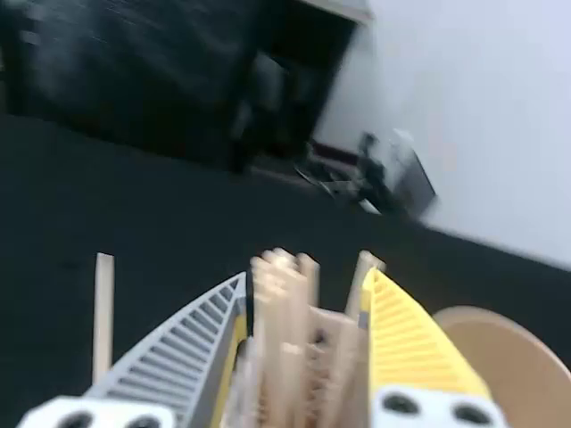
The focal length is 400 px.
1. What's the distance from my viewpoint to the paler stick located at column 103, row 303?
Its depth is about 0.339 m.
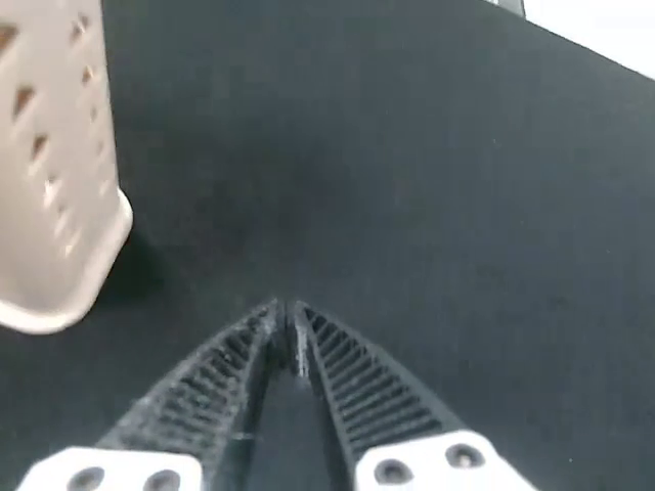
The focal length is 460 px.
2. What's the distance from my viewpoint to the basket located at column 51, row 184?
Its depth is about 0.139 m.
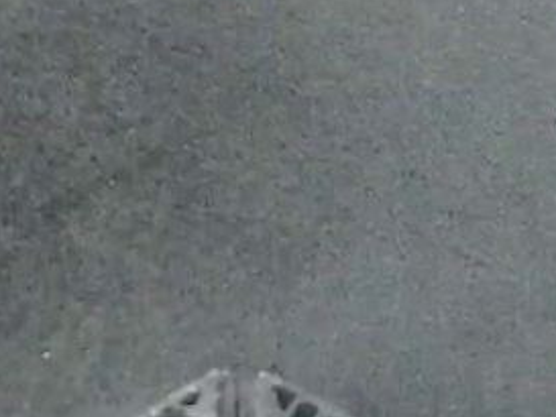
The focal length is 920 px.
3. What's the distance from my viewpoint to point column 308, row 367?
Its depth is about 0.180 m.
